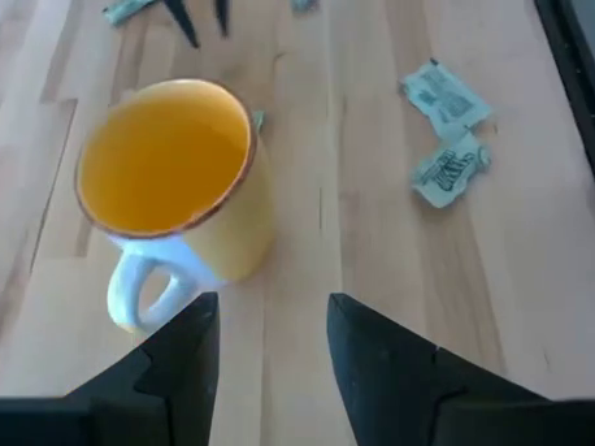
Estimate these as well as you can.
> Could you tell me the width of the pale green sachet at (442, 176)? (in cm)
Somewhere near 2.9 cm.
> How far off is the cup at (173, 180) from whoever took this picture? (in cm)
Roughly 23.2 cm.
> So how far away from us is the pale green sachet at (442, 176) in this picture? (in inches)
Roughly 9.9 in from the viewpoint.
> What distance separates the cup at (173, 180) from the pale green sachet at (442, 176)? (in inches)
The distance is about 6.3 in.
